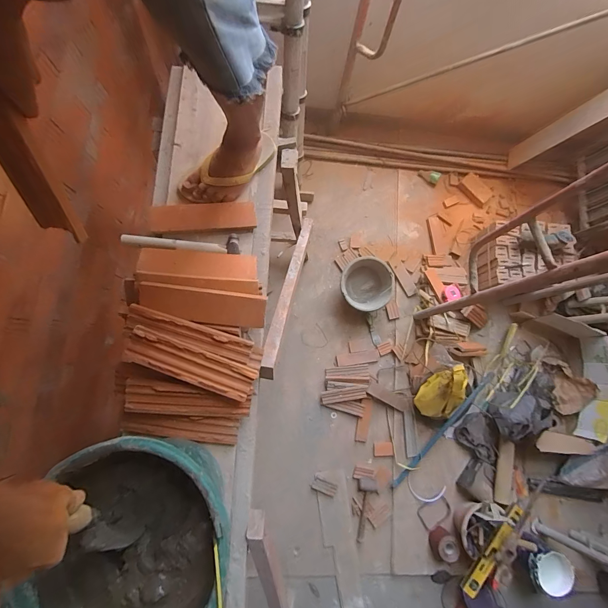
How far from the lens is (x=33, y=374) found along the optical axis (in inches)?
28.88

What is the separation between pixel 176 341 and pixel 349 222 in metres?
1.469

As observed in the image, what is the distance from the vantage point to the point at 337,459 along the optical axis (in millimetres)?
1591

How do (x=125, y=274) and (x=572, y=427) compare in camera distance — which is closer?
(x=125, y=274)

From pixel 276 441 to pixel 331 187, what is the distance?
1475 mm

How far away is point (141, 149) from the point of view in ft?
3.960

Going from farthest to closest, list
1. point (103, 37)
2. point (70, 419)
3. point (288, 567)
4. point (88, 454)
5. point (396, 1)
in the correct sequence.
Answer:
point (288, 567)
point (396, 1)
point (103, 37)
point (70, 419)
point (88, 454)

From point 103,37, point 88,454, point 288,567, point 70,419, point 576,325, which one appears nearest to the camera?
point 88,454

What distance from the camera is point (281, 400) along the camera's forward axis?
5.400 feet

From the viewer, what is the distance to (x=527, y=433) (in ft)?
4.856

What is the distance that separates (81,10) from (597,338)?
7.963 ft

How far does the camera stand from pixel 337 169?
1940 millimetres

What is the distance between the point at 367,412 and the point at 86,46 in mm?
1736

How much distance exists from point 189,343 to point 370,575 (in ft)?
5.227

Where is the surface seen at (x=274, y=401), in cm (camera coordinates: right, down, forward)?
(-15.0, 50.6, 164.7)

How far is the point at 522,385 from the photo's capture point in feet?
5.447

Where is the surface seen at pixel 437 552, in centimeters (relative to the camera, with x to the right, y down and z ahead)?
(65.7, 121.6, 153.6)

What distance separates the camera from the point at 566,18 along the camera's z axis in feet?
4.242

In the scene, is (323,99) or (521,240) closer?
(521,240)

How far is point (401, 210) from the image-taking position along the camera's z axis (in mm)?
1920

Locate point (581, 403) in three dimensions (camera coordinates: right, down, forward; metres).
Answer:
(1.451, 0.521, 1.641)

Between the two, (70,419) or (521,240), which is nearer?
(70,419)

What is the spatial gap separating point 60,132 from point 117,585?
0.951 metres
